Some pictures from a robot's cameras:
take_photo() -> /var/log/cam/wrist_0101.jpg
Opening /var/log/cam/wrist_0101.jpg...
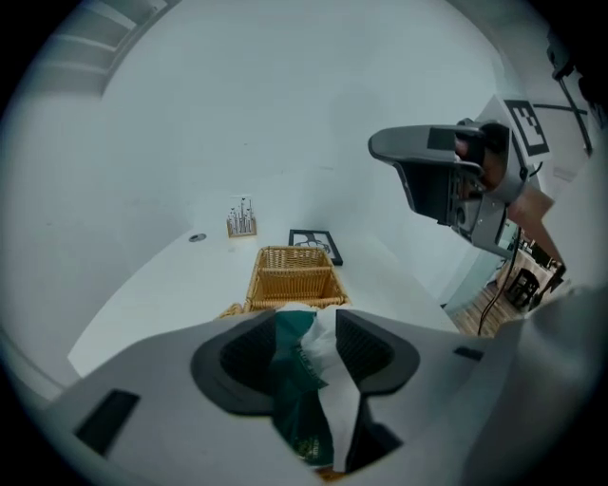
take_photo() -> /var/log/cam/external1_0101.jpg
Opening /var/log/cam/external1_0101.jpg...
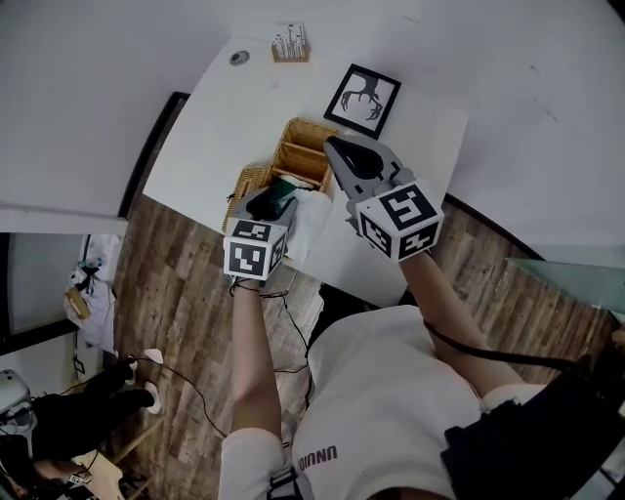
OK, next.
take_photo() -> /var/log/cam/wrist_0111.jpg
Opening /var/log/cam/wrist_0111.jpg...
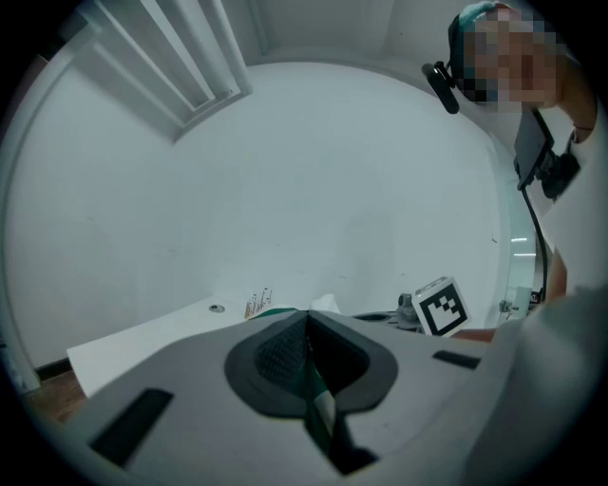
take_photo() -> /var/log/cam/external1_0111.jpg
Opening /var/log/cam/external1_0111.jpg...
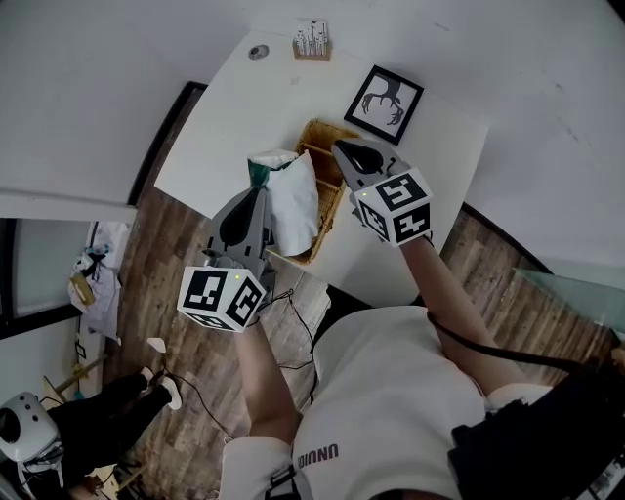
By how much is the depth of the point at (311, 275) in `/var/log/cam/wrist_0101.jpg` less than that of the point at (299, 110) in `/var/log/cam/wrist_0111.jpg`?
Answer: 41.1 centimeters.
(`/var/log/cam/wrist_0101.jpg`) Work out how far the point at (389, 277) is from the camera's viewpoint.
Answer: About 36.0 centimeters.
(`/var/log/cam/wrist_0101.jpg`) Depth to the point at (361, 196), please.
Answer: About 50.8 centimeters.
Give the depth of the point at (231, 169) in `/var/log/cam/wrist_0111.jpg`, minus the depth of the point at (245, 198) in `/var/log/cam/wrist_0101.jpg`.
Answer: 16.5 centimeters.
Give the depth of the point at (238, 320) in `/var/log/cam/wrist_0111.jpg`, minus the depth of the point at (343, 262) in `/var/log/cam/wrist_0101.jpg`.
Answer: 6.4 centimeters.
